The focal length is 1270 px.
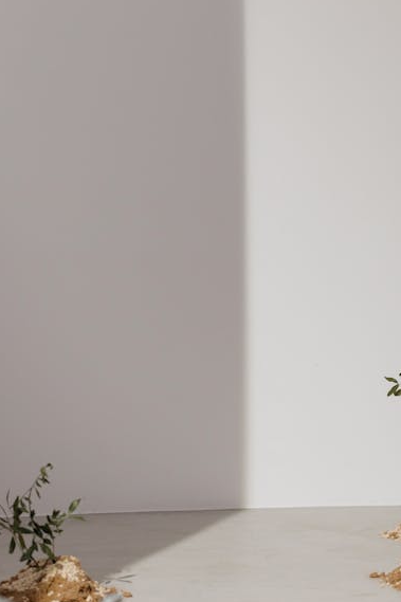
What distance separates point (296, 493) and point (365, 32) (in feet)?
6.22

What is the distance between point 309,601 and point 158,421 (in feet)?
5.56

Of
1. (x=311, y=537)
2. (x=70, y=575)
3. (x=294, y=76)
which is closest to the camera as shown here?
(x=70, y=575)

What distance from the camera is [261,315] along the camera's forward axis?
506 centimetres

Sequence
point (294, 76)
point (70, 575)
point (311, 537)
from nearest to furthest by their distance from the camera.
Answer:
point (70, 575)
point (311, 537)
point (294, 76)

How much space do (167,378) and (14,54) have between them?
1370 mm

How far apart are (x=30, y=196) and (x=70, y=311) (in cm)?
47

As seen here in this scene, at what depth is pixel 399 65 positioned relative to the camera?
5.25 meters

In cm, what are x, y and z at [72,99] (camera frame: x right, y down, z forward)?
(-49, -77, 491)

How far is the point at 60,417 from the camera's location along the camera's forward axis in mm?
4873

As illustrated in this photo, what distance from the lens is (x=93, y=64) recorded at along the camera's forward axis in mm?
4944

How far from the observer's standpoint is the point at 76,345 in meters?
4.89

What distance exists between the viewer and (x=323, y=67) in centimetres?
517

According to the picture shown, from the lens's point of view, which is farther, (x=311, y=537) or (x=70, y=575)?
(x=311, y=537)

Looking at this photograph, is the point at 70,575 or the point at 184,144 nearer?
the point at 70,575

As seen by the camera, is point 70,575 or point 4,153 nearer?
point 70,575

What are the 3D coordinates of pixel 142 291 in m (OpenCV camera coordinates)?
(-0.23, -0.04, 4.96)

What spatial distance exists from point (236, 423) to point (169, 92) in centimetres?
133

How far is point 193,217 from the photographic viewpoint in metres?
5.02

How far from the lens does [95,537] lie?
432cm

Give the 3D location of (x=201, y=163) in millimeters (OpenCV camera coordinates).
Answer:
(4, -542, 5037)

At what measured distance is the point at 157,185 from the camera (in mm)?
4986

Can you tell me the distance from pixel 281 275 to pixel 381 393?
0.63 metres
